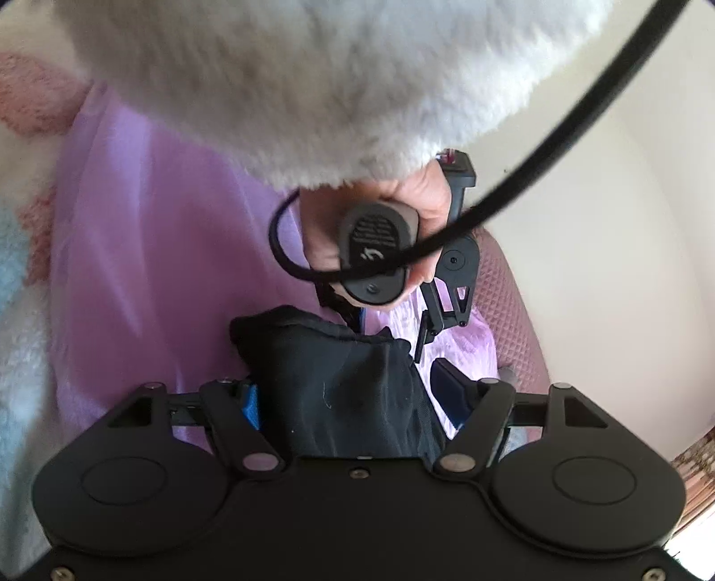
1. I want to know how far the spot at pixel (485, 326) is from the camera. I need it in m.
1.70 metres
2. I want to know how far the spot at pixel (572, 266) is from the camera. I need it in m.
2.11 metres
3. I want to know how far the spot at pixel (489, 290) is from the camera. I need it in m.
2.08 metres
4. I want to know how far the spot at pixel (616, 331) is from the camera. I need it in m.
1.97 metres
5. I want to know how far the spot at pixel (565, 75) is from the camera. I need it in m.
1.96 metres
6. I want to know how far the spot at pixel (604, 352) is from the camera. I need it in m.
2.01 metres
